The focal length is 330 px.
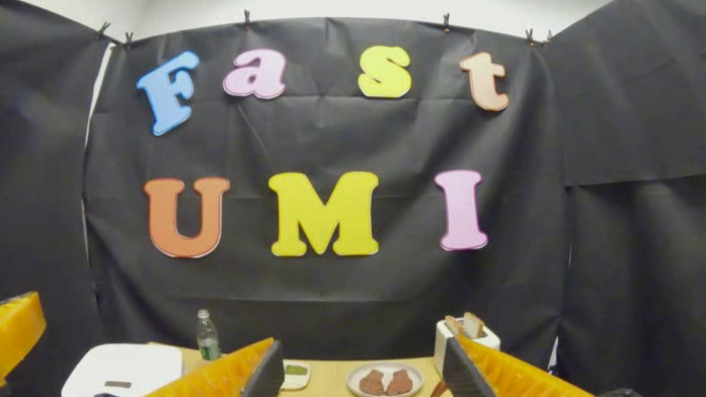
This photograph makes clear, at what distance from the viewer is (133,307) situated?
932mm

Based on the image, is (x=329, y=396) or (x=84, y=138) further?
(x=84, y=138)

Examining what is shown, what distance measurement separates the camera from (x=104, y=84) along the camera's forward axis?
985mm

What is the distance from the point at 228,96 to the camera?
1.091 meters

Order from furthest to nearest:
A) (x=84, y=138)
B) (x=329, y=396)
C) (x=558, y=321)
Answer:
1. (x=558, y=321)
2. (x=84, y=138)
3. (x=329, y=396)

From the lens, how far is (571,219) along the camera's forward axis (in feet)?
3.483

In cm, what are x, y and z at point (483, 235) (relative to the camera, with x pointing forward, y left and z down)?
(108.6, -46.4, 14.5)

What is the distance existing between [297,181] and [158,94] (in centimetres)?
69.7

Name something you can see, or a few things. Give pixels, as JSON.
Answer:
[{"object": "rice cooker", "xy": [122, 372]}]

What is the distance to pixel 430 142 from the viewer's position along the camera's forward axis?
1.135 m

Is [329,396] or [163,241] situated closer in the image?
[329,396]

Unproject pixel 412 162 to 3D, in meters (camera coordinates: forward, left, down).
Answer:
(1.120, -0.208, -0.144)

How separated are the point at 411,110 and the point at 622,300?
1075mm

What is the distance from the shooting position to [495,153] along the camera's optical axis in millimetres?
1133

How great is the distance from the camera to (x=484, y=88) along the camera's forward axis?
3.913 feet

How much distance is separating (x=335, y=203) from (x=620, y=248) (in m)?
1.001

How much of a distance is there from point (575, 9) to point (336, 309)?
2.396m

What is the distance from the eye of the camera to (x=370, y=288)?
1.043 m
